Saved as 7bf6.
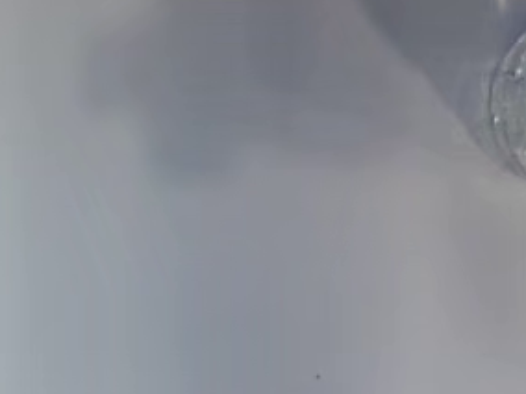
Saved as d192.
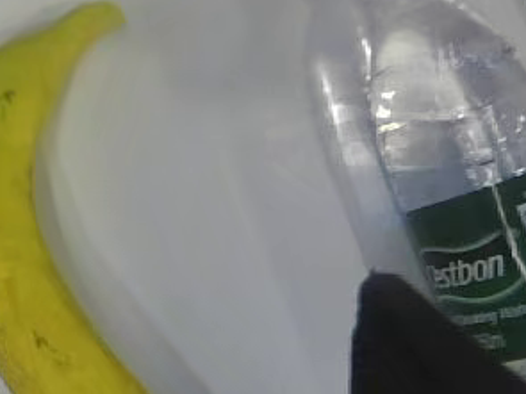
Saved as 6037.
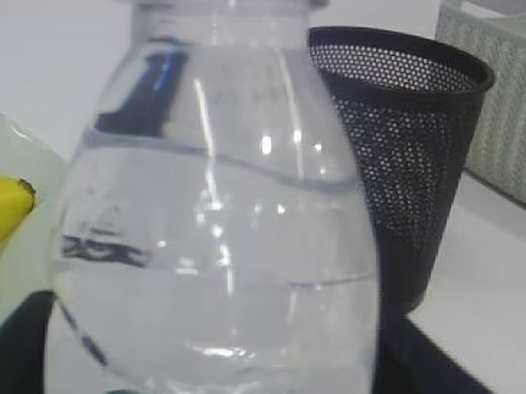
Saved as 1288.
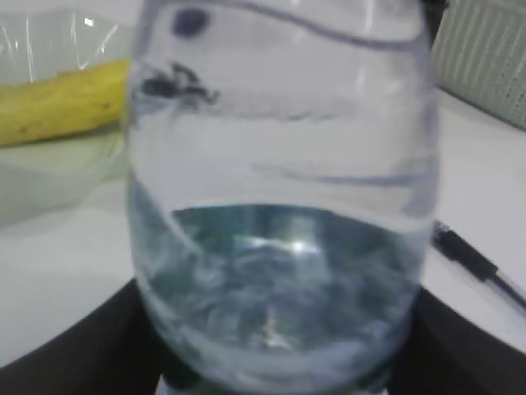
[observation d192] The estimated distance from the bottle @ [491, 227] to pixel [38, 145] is 16 centimetres.
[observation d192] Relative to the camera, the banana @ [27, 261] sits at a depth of 27 centimetres.
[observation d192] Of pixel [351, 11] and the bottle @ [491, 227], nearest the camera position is the bottle @ [491, 227].
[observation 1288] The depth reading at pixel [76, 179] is 21 centimetres.
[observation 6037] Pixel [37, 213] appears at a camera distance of 27 centimetres.
